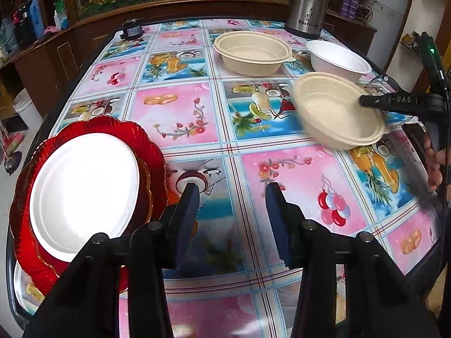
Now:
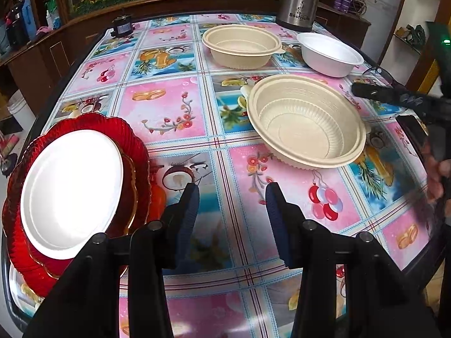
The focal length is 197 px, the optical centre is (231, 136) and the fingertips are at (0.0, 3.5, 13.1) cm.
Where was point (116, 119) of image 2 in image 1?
[130, 123]
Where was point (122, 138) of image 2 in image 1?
[136, 142]
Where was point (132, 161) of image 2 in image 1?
[146, 165]
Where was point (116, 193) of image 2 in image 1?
[132, 198]
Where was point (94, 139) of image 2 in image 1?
[107, 142]
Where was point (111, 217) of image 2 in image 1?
[127, 222]
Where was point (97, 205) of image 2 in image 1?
[111, 209]
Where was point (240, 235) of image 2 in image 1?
[252, 240]
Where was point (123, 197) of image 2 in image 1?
[139, 201]
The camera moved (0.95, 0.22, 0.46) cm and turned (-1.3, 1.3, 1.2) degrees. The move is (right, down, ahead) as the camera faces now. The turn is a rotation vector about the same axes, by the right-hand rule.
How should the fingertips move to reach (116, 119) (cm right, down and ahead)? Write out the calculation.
In image 1: (130, 123)
Lens distortion: too large to triangulate
Depth ≈ 18.1 cm
Right of the camera ≈ -12.0 cm
Down from the camera ≈ -1.8 cm
Offset = (right, down, depth) − fingertips = (-12.0, -1.8, 18.1) − (0.0, 3.5, 13.1) = (-12.0, -5.3, 5.0) cm
Between the fingers? no
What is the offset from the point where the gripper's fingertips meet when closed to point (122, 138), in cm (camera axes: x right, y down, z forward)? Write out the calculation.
In image 1: (136, 142)
Lens distortion: too large to triangulate
Depth ≈ 17.5 cm
Right of the camera ≈ -10.9 cm
Down from the camera ≈ 0.2 cm
Offset = (right, down, depth) − fingertips = (-10.9, 0.2, 17.5) − (0.0, 3.5, 13.1) = (-10.9, -3.3, 4.4) cm
Between the fingers? no
